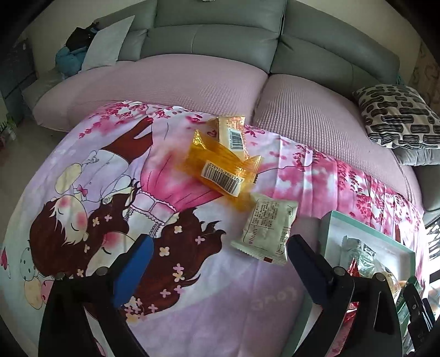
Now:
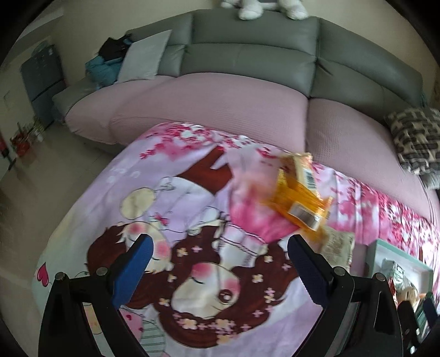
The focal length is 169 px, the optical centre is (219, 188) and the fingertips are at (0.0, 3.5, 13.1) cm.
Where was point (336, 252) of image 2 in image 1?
[266, 224]
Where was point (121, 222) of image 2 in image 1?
[54, 198]
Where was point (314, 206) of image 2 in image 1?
[231, 166]
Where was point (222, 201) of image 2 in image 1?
[135, 168]
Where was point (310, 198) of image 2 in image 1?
[226, 156]
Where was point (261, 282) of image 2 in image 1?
[168, 256]
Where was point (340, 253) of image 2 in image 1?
[272, 225]
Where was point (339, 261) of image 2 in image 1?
[270, 236]
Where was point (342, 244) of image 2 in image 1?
[275, 214]
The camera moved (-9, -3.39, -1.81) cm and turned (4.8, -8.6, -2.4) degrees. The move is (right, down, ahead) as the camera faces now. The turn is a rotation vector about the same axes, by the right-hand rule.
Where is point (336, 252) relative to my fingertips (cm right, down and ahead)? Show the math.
Same point in image 1: (266, 224)
Lens distortion: too large to triangulate
Estimated depth ~ 18.6 cm
Right of the camera ~ 16.7 cm
Down from the camera ~ 9.1 cm
From the fingertips = (right, down, depth) - fingertips = (16.7, 9.1, 18.6) - (0.0, 3.5, 13.1) = (16.7, 5.6, 5.5) cm
If I closed now, would that point be between the fingertips? no
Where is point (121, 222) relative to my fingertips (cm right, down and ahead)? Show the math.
Same point in image 1: (54, 198)
Lens distortion: too large to triangulate
Estimated depth ~ 23.9 cm
Right of the camera ~ -15.9 cm
Down from the camera ~ 5.5 cm
From the fingertips = (right, down, depth) - fingertips = (-15.9, 5.5, 23.9) - (0.0, 3.5, 13.1) = (-15.9, 2.0, 10.8) cm
If I closed now, would that point be between the fingertips? no
